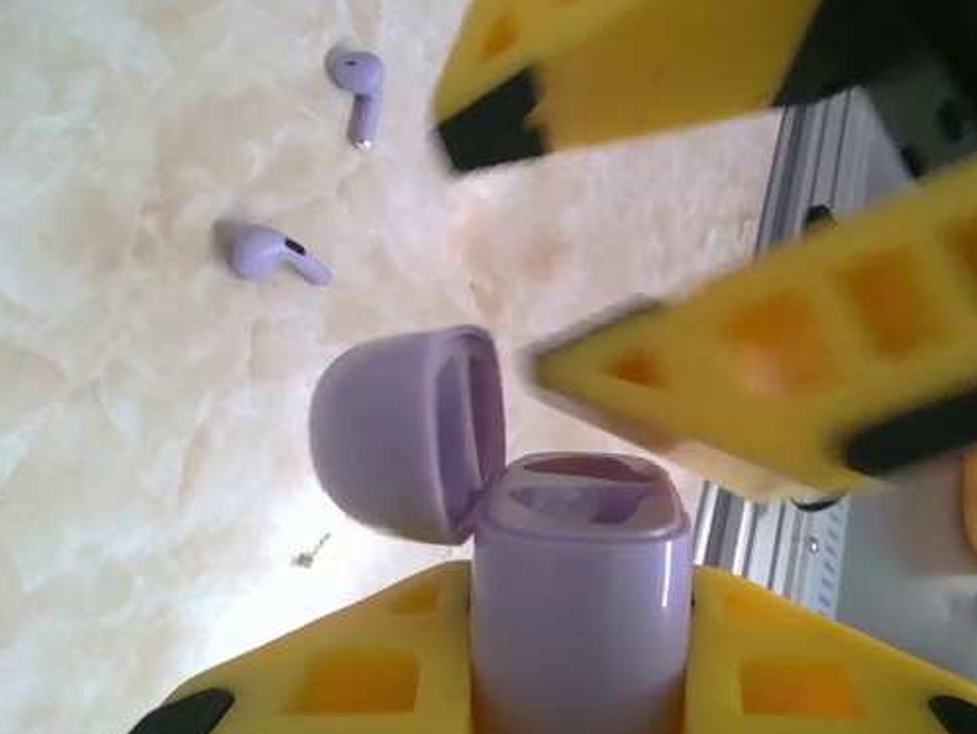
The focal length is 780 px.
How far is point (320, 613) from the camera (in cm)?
23.7
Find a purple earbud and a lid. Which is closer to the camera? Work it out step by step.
Purple earbud: at (358, 73), depth ≈ 26.3 cm
Lid: at (405, 432), depth ≈ 7.1 cm
Compare the depths: 7.1 < 26.3
Closer: lid
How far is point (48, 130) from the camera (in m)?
0.198
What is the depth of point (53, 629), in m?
0.185
